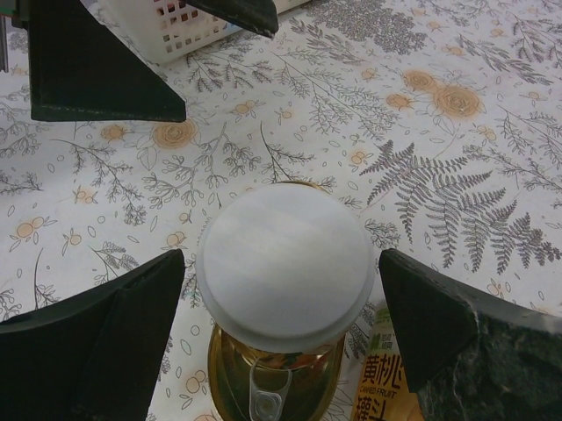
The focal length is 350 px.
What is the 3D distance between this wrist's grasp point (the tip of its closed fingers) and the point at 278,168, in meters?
0.14

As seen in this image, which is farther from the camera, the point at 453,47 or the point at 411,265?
the point at 453,47

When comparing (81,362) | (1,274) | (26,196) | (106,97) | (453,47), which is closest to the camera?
(81,362)

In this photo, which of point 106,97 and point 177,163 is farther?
point 177,163

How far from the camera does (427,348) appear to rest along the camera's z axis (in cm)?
10.3

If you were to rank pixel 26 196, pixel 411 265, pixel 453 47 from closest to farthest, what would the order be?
pixel 411 265, pixel 26 196, pixel 453 47

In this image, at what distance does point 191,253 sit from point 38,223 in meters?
0.12

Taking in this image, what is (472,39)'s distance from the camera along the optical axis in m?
0.37

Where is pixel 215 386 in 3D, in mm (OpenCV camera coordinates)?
(-33, 83, 165)

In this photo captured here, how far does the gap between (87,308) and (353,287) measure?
7.9 centimetres

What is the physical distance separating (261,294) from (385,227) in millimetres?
164

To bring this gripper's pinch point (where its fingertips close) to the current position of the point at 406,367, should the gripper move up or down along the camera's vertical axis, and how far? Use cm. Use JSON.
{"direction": "down", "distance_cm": 3.6}

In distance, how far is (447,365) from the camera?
0.296 feet

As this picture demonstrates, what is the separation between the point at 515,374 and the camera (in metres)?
0.06

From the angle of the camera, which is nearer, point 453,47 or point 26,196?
point 26,196

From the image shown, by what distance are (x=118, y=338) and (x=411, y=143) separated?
27.3 centimetres

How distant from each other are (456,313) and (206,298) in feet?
0.25

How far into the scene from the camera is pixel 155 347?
11.8 centimetres

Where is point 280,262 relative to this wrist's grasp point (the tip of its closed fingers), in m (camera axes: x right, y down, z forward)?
(-0.001, -0.002, -0.028)

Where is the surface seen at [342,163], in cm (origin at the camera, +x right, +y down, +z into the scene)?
(4.8, -4.2, 28.5)

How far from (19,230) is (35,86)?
13.8 centimetres

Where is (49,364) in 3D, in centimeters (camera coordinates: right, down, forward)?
(-4.5, 2.9, 6.5)

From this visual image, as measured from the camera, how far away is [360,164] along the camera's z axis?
0.28 m

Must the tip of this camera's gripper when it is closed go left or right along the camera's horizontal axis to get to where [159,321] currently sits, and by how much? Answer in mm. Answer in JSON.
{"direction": "left", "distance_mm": 43}

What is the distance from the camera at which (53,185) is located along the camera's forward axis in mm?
276

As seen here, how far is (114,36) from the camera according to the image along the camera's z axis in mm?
189

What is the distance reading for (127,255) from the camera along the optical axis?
0.25 meters
